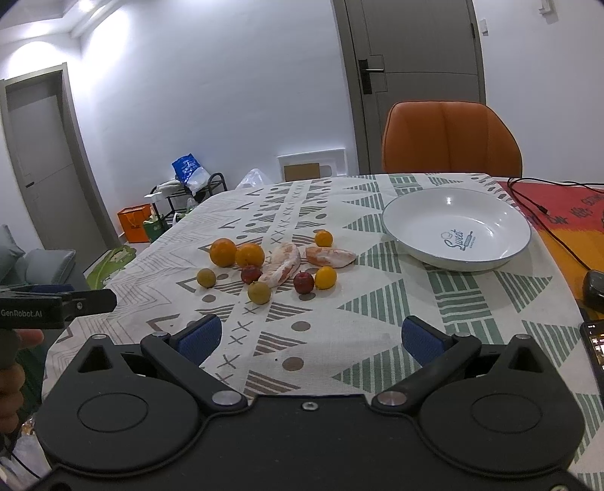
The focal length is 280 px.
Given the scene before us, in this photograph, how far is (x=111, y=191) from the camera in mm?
2243

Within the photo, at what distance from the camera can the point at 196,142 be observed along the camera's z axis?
1.88 m

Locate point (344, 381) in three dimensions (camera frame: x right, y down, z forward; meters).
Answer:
(0.027, 0.106, 0.208)

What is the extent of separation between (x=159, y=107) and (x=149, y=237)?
3.575ft

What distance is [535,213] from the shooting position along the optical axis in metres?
0.38

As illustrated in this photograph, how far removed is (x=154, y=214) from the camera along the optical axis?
2.06 meters

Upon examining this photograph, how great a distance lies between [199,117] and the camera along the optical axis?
5.831ft

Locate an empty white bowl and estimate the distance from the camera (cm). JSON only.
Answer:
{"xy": [415, 249], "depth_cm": 28.7}

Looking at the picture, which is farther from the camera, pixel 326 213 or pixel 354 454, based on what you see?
pixel 326 213

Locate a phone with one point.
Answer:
(597, 351)

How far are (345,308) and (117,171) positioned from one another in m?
2.73

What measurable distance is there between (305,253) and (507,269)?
0.849ft

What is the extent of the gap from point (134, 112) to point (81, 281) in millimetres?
1450

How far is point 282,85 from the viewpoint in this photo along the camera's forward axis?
1.58 meters

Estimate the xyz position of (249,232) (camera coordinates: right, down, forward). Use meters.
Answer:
(-0.100, -0.028, 0.459)

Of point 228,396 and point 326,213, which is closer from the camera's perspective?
point 228,396

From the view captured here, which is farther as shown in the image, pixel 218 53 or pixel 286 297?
pixel 218 53

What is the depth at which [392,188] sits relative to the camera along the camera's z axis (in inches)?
20.48

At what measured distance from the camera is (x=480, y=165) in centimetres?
75.3
